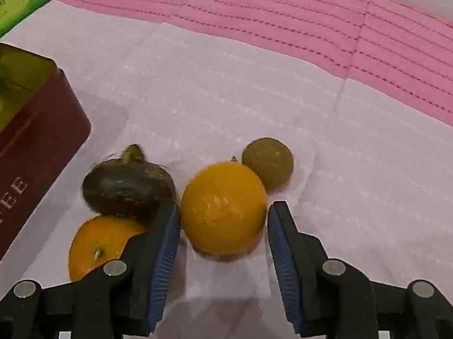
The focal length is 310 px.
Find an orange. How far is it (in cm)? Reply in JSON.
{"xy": [223, 207], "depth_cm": 11.2}
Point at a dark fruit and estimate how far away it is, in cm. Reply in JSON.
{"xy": [128, 185], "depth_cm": 12.1}
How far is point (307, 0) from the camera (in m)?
0.261
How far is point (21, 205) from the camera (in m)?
0.140
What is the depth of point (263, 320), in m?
0.112
